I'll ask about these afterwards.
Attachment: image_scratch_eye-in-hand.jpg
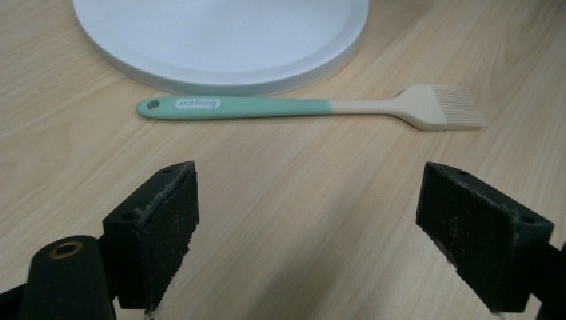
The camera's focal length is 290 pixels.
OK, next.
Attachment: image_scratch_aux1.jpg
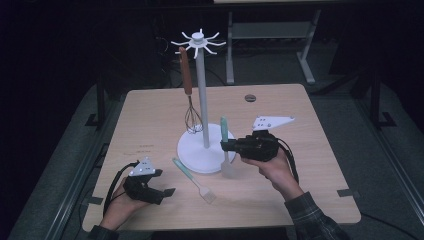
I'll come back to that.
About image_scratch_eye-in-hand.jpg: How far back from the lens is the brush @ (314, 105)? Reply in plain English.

It's 16.9 centimetres away.

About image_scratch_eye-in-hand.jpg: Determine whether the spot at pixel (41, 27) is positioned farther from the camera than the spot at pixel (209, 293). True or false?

True

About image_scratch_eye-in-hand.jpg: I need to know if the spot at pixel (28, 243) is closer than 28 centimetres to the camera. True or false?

True

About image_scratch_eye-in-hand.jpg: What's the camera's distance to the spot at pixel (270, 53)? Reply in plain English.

About 18.1 centimetres.

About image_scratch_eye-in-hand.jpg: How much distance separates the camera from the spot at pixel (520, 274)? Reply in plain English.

That's 6.4 centimetres.

